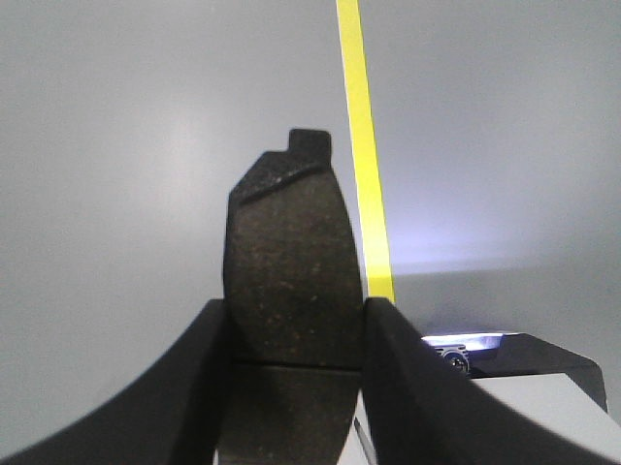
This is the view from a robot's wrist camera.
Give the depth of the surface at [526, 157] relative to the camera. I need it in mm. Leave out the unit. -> 1124
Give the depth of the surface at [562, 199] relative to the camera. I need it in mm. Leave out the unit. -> 1102
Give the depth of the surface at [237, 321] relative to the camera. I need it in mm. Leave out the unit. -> 117
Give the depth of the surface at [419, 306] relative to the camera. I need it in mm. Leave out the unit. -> 1052
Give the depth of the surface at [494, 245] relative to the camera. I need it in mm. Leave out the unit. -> 1080
